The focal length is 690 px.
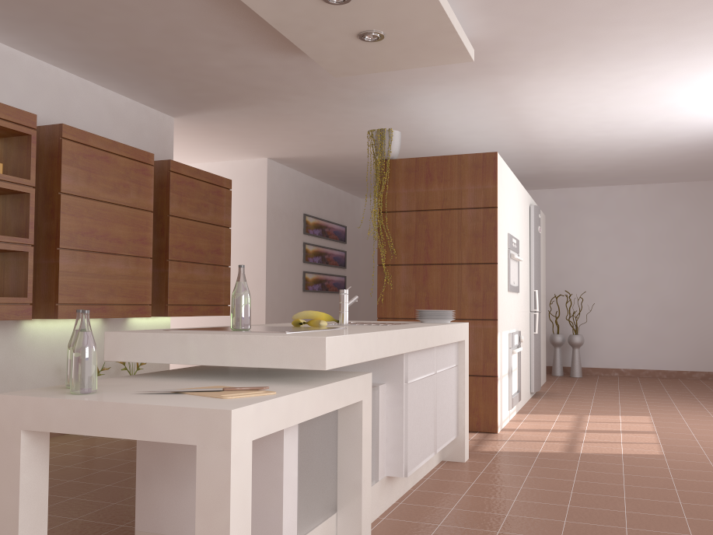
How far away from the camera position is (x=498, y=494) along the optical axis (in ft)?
10.7

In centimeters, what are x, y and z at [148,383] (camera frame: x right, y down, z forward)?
(-65, 36, 215)

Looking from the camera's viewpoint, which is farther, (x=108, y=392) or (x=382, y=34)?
(x=382, y=34)

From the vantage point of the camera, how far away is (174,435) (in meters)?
1.67

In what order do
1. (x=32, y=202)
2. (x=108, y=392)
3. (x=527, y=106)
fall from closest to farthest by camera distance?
1. (x=108, y=392)
2. (x=32, y=202)
3. (x=527, y=106)

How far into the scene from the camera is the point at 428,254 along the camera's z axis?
16.6 ft

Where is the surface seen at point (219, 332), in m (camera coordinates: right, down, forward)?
(-0.47, 0.22, 2.35)

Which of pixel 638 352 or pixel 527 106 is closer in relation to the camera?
pixel 527 106

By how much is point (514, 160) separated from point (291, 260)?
2762 mm

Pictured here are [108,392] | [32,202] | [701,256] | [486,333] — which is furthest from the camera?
[701,256]

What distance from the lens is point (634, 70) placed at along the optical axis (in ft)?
15.4

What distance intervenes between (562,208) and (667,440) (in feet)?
16.9

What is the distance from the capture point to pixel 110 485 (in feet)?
11.1

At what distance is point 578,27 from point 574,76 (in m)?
0.88

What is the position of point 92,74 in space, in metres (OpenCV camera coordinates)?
(-1.84, -1.35, 4.84)

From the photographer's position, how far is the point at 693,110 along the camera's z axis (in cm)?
561

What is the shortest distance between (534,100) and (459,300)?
172 centimetres

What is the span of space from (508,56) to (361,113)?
1.64 m

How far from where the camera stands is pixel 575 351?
346 inches

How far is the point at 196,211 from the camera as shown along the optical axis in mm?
5588

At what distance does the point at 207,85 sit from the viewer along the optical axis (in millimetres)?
5083

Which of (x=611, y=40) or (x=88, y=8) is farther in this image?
(x=611, y=40)

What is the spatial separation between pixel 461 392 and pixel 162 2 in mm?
2695
